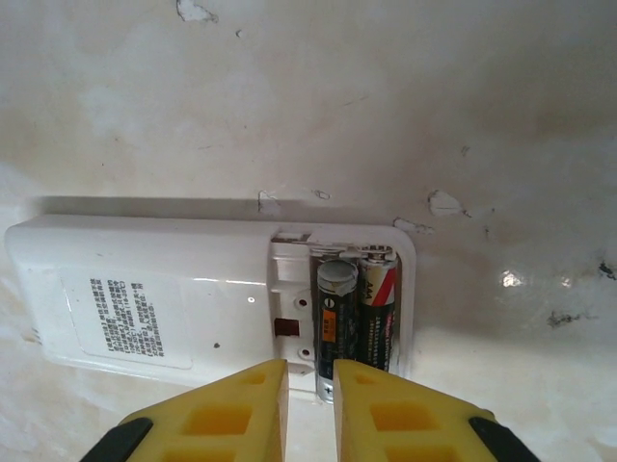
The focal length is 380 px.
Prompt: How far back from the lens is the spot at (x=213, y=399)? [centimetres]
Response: 7.1 centimetres from the camera.

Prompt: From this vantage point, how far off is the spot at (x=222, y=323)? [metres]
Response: I'd say 0.105 metres.

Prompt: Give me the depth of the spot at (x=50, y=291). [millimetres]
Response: Somewhere near 119 millimetres.

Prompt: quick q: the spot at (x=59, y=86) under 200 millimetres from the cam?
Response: yes

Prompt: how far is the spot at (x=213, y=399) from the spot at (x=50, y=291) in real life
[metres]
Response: Just about 0.082 metres.

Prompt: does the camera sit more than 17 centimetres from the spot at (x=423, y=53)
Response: no

